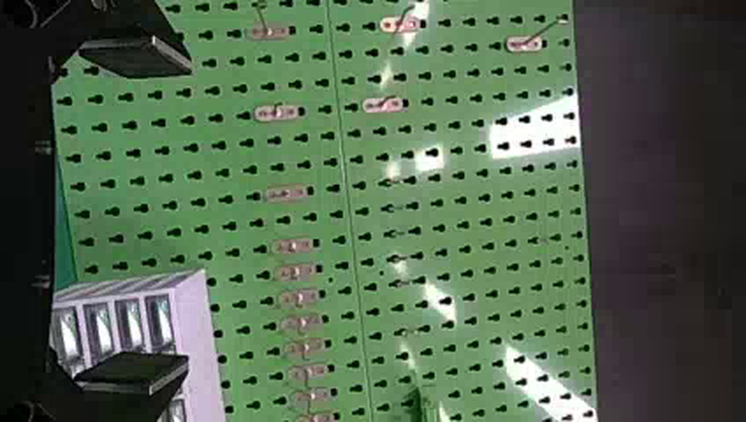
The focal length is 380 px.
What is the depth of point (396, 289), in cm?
75.2
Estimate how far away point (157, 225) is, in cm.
68.9
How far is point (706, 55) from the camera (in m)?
1.850
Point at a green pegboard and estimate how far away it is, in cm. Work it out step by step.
Pixel: (442, 215)
Endpoints: (70, 214), (582, 208)
Size in pixels = sqrt((582 - 70)^2 + (214 - 208)^2) = 512 px
Actual size: about 99.5 cm
Distance = focal length * actual size / size in pixels = 380 * 99.5 / 512 = 73.8 cm
